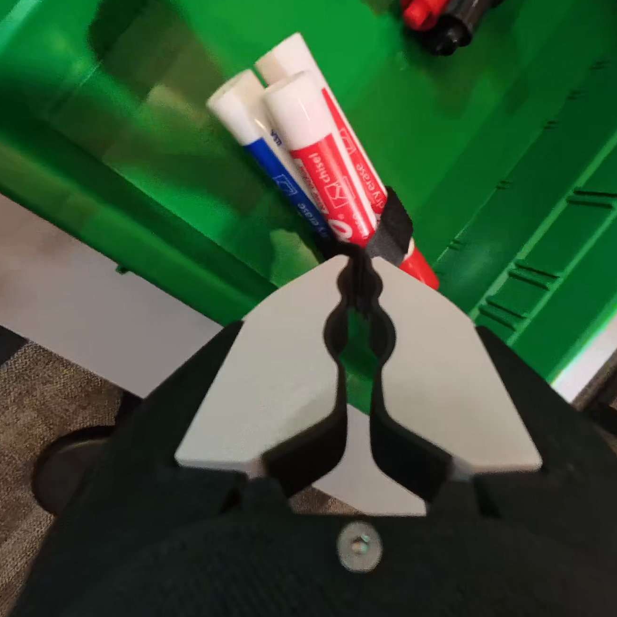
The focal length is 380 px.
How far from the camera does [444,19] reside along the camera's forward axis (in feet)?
0.499

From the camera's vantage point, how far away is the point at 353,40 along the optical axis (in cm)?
17.2

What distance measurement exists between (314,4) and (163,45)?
68mm

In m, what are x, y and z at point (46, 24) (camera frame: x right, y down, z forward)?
(-0.077, -0.086, 0.122)

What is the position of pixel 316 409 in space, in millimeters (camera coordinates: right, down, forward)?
(2, 19, 76)

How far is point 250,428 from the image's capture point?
7.4 cm

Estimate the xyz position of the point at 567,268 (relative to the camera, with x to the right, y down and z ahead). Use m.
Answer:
(0.115, -0.018, 0.153)

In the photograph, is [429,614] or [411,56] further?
[411,56]

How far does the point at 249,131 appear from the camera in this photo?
0.126 metres

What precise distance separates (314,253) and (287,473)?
14.6 centimetres

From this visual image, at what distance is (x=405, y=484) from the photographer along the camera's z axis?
0.250 feet

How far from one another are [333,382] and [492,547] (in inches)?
1.58

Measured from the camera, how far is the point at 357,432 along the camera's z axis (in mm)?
253

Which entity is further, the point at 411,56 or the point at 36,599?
the point at 411,56

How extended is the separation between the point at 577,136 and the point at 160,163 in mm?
213

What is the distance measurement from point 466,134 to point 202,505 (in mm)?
214

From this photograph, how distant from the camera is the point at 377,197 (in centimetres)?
13.8

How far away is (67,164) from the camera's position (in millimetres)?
140

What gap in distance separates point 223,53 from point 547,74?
7.06 inches

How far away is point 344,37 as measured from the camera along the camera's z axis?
171 millimetres
